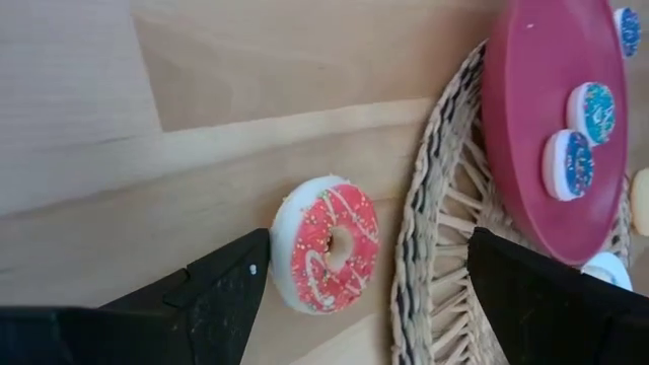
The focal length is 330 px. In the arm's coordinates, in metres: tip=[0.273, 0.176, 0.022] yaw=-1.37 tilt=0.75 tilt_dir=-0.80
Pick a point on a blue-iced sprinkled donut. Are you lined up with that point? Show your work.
Blue-iced sprinkled donut: pixel (580, 163)
Going straight down, the gripper lands at: (343, 240)
Offset right in the picture: about 0.200 m
Offset up in the picture: about 0.038 m
Picture right, in the arm's axes = (cos(yaw), sin(yaw)) = (cos(-1.37), sin(-1.37)) = (0.199, -0.980)
Picture up, in the arm's axes = (-sin(yaw), cos(yaw)) = (0.980, 0.199)
Move = offset right * picture right + offset up * picture up = 0.200 * (0.199, -0.980) + 0.038 * (0.980, 0.199) = (0.077, -0.188) m
New position = tip + move = (0.273, 0.176) + (0.077, -0.188) = (0.350, -0.012) m
Length of the move = sqrt(0.077^2 + (-0.188)^2) = 0.203 m
Lined up (within 0.02 m)? 0.203 >= 0.02, so no
